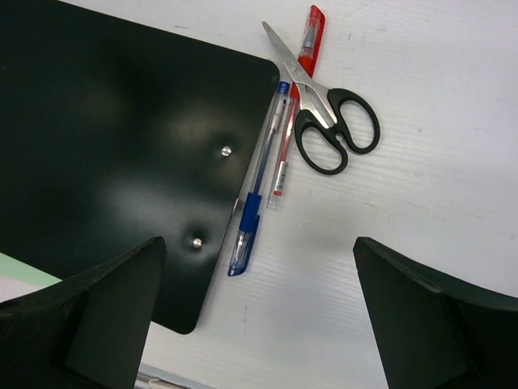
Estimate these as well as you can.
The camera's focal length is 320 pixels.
Q: How far forward until the jaws are level with the blue pen at (248, 224) in cm? Format: JSON
A: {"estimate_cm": 6.0}
Q: After going 28 cm forward, am I still short of the red pen at (308, 56)? Format: JSON
A: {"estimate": false}
Q: distance left right from fingers to the blue pen at (248, 224) in cm? Format: JSON Count left as positive.
A: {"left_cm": 0.8}
Q: Follow the gripper's pointing line: does it get within 2 cm of the red pen at (308, 56)? Format: JSON
A: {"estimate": false}
